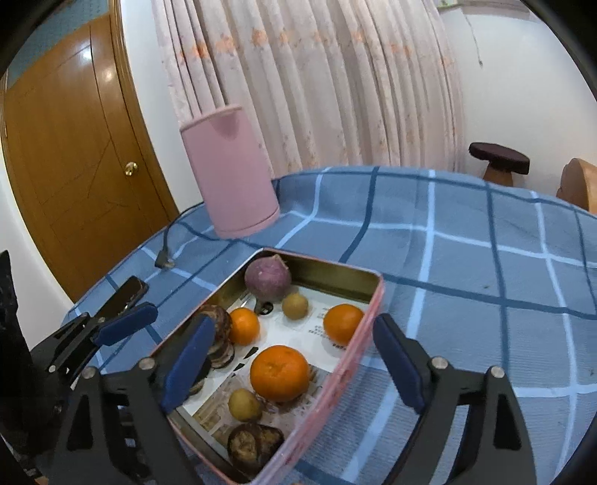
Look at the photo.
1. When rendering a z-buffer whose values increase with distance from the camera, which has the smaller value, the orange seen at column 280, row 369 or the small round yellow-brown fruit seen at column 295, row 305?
The orange
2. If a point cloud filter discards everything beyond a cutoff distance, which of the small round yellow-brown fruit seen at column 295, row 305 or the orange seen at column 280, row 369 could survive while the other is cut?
The orange
